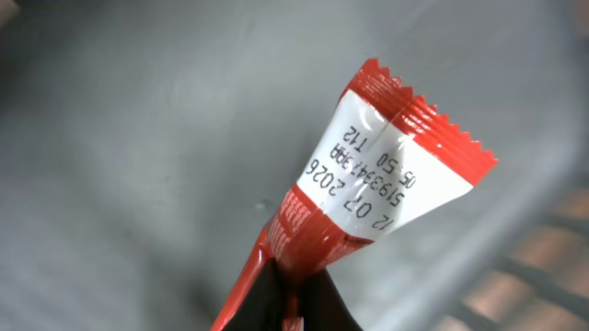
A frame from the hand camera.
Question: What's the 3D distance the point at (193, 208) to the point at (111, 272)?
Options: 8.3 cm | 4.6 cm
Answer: 4.6 cm

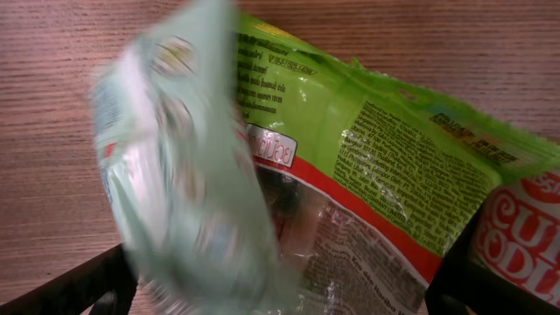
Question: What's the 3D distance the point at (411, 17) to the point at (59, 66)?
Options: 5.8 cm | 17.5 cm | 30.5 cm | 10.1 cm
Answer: 17.5 cm

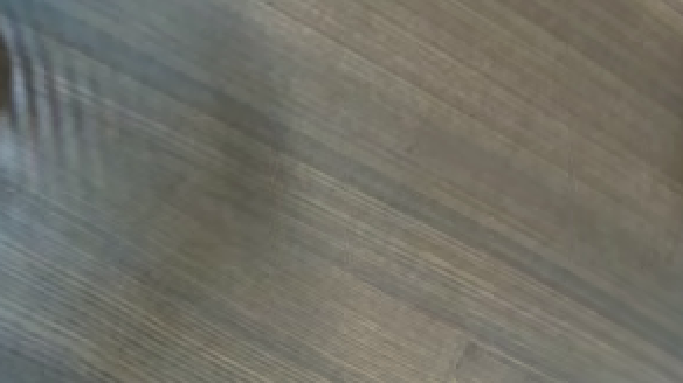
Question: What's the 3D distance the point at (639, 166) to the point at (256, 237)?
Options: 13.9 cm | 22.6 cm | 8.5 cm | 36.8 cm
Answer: 22.6 cm

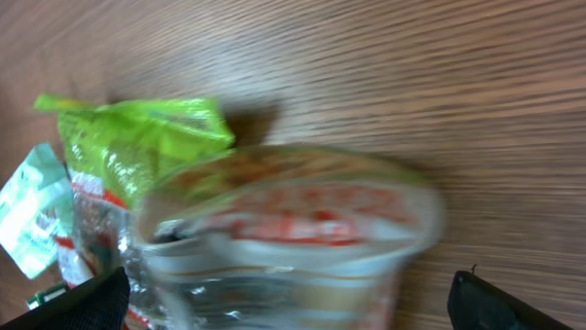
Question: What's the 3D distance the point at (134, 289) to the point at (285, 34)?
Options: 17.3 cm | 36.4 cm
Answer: 17.3 cm

